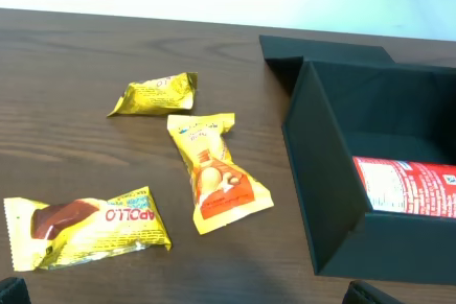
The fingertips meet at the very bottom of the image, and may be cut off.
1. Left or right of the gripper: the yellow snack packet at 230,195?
right
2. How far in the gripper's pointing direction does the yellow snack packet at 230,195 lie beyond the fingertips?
169 millimetres from the fingertips.
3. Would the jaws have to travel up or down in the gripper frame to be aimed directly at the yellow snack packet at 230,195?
The gripper should go down.
